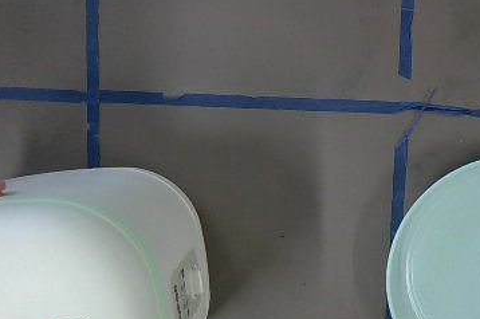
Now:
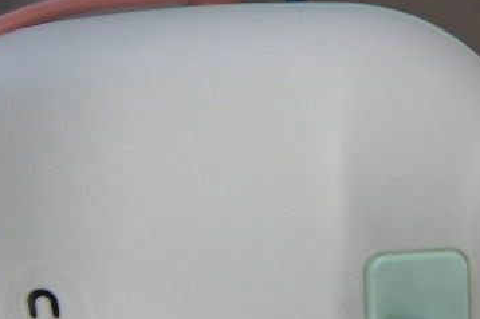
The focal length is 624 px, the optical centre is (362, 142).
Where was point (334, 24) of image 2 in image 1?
[28, 217]
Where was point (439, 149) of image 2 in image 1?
[74, 275]
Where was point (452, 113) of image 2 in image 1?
[82, 257]
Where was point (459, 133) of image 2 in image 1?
[85, 267]
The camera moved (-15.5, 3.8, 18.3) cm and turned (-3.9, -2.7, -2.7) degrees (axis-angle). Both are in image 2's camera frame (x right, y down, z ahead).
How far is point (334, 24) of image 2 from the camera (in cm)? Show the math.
Same point in image 1: (28, 217)
Lens distortion: small
Without the rotation = (28, 217) rotated by (3.9, 2.7, 2.7) degrees = (64, 158)
Shift in x = 64 - 334 = -270 px
Pixels from centre = 64 - 362 = -298 px
Depth = (focal length * move right - pixels from centre * move ahead) / shift = (624 * (-15.5) - (-298) * 18.3) / (-270) = (-9672 - (-5453.4)) / (-270) = -4218.6 / (-270) = 15.6 cm
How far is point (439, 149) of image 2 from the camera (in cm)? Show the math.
Same point in image 1: (74, 275)
Lens distortion: small
Without the rotation = (74, 275) rotated by (3.9, 2.7, 2.7) degrees = (107, 216)
Shift in x = 107 - 439 = -332 px
Pixels from centre = 107 - 362 = -255 px
Depth = (focal length * move right - pixels from centre * move ahead) / shift = (624 * (-15.5) - (-255) * 18.3) / (-332) = (-9672 - (-4666.5)) / (-332) = -5005.5 / (-332) = 15.1 cm
